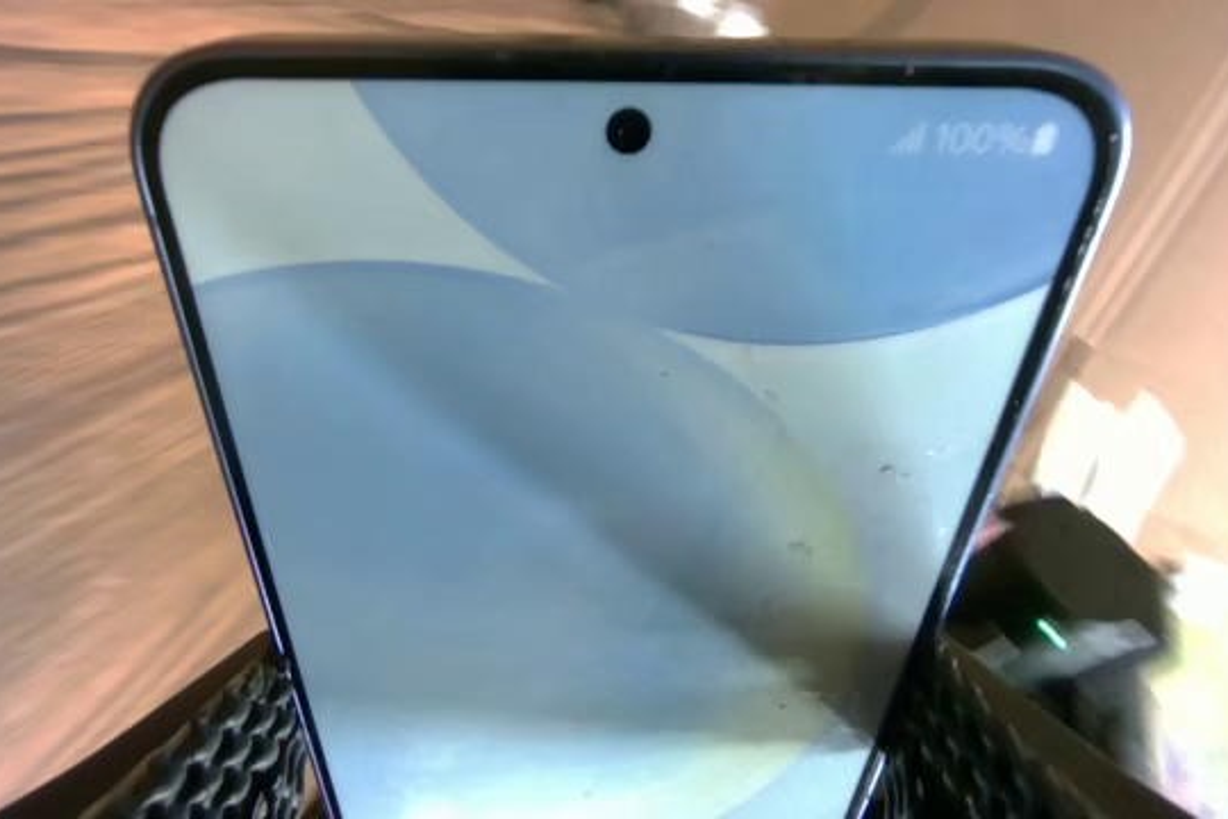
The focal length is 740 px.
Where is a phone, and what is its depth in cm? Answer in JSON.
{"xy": [621, 296], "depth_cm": 6.2}
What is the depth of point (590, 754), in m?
0.10
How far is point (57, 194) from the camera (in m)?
0.14
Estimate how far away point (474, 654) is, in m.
0.09
